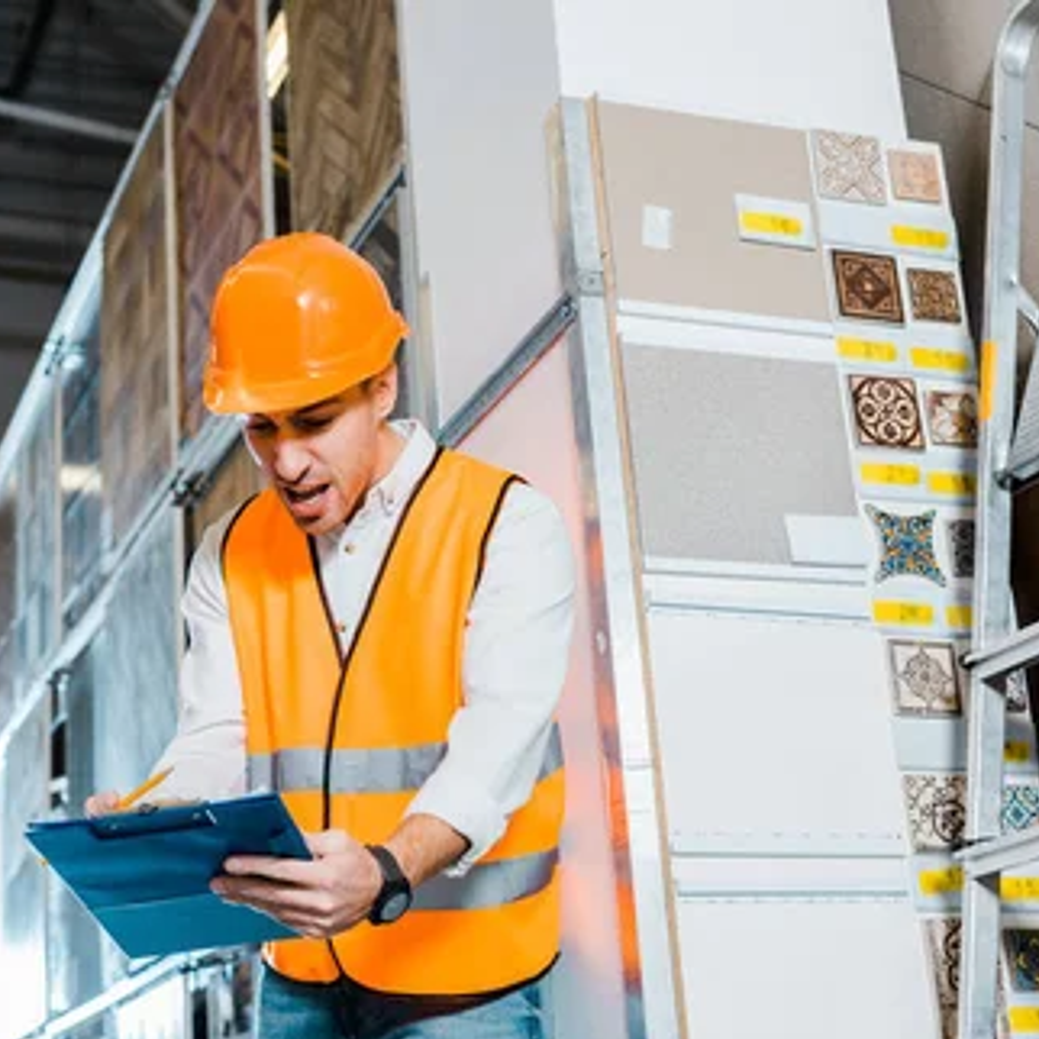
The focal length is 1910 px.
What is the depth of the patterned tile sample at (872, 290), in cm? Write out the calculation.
Opposite edges: (834, 287), (901, 287)
Actual span ≈ 12.9 cm
Span in pixels = 901 - 834 = 67 px
Depth = focal length × actual span / span in pixels = 1910 × 12.9 / 67 = 367.7 cm
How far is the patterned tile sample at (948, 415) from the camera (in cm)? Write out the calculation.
Opposite edges: (951, 390), (951, 447)
Actual span ≈ 10.8 cm
Span in pixels = 447 - 390 = 57 px
Depth = focal length × actual span / span in pixels = 1910 × 10.8 / 57 = 361.9 cm
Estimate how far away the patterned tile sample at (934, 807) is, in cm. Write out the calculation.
Opposite edges: (934, 772), (934, 851)
Actual span ≈ 13.8 cm
Span in pixels = 851 - 772 = 79 px
Depth = focal length × actual span / span in pixels = 1910 × 13.8 / 79 = 333.6 cm
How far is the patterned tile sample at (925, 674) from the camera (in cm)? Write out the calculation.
Opposite edges: (924, 642), (924, 715)
Actual span ≈ 13.1 cm
Span in pixels = 715 - 642 = 73 px
Depth = focal length × actual span / span in pixels = 1910 × 13.1 / 73 = 342.8 cm
